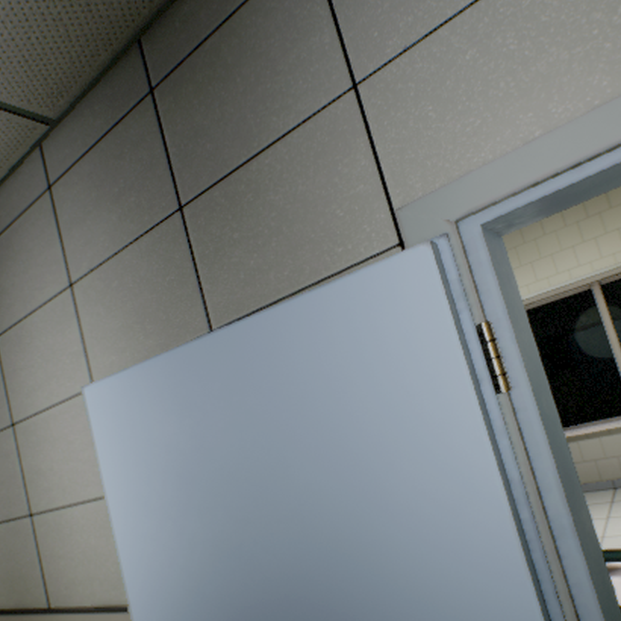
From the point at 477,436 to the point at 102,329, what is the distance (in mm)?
1746

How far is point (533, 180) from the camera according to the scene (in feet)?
3.67

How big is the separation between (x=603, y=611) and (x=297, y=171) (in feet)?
4.82

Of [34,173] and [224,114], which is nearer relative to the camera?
[224,114]

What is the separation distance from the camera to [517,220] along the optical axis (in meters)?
1.26

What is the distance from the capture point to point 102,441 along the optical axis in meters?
1.84

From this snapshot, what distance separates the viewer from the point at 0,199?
9.22ft

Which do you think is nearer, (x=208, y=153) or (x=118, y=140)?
(x=208, y=153)

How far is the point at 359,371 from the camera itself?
1.28m

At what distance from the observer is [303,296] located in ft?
4.57

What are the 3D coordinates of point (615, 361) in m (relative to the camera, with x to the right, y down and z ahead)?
(3.58, 0.59, 5.26)

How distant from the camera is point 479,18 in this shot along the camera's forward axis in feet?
4.07

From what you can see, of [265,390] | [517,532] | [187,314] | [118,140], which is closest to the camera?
[517,532]

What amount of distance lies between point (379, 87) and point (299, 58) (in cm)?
33

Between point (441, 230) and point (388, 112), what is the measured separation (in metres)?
0.39

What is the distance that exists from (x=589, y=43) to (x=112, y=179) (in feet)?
5.98

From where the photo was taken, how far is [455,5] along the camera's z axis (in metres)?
1.28

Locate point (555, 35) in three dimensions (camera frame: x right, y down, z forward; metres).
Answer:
(0.57, -0.63, 1.13)

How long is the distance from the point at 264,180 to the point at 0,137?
1.48m

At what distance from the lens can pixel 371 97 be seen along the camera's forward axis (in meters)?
1.43

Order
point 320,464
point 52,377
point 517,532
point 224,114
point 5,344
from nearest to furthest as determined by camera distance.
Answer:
1. point 517,532
2. point 320,464
3. point 224,114
4. point 52,377
5. point 5,344

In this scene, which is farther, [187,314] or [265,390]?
[187,314]

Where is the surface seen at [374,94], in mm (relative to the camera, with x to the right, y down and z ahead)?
(192, -605, 1422)
